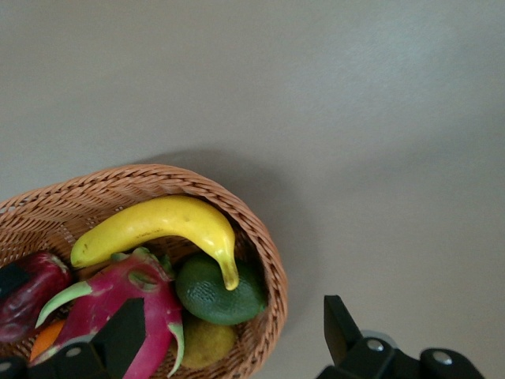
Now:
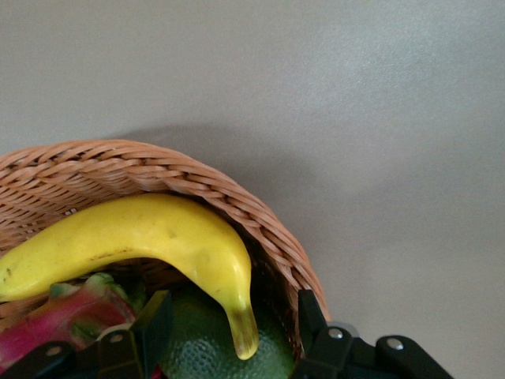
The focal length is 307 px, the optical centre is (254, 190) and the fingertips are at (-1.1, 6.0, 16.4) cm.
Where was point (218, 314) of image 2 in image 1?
[215, 266]
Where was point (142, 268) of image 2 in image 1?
[167, 245]
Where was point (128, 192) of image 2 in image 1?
[157, 194]
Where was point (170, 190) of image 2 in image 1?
[185, 193]
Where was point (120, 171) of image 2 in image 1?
[155, 182]
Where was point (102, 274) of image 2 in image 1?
[142, 247]
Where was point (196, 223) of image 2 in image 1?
[200, 212]
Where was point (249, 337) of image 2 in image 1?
[232, 277]
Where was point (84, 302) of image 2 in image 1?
[133, 263]
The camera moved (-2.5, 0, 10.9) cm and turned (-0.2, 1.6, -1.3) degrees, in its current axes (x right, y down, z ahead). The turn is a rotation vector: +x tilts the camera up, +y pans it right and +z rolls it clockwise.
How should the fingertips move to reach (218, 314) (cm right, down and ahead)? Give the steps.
Same point in image 1: (215, 266)
Lens distortion: small
Corrected for the turn = (215, 266) rotated by (0.2, -1.6, 1.3) degrees = (205, 264)
Disparity in y = 264 - 314 = -50 px
Pixels from centre = 264 - 190 = 74 px
Depth = (focal length * move down - pixels from centre * move ahead) / disparity = (307 * 0 - 74 * 10.9) / (-50) = (0 - 806.6) / (-50) = -806.6 / (-50) = 16.1 cm
Right of the camera = (x - centre x) * depth / focal length = (218 - 254) * 16.1 / 307 = -1.9 cm
Down from the camera = (y - centre y) * depth / focal length = (314 - 190) * 16.1 / 307 = 6.5 cm
Offset = (right, down, depth) - fingertips = (-1.9, 6.5, 16.1) - (-1.1, 6.0, 16.4) = (-0.8, 0.5, -0.3) cm
Between the fingers? yes
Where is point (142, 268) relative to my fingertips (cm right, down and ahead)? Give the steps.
Same point in image 1: (167, 245)
Lens distortion: small
Corrected for the turn = (167, 245) rotated by (0.2, -1.6, 1.3) degrees = (156, 242)
Disparity in y = 242 - 268 = -26 px
Pixels from centre = 242 - 190 = 52 px
Depth = (focal length * move down - pixels from centre * move ahead) / disparity = (307 * 0 - 52 * 10.9) / (-26) = (0 - 566.8) / (-26) = -566.8 / (-26) = 21.8 cm
Right of the camera = (x - centre x) * depth / focal length = (142 - 254) * 21.8 / 307 = -8.0 cm
Down from the camera = (y - centre y) * depth / focal length = (268 - 190) * 21.8 / 307 = 5.5 cm
Offset = (right, down, depth) - fingertips = (-8.0, 5.5, 21.8) - (-1.1, 6.0, 16.4) = (-6.9, -0.5, 5.4) cm
Between the fingers? no
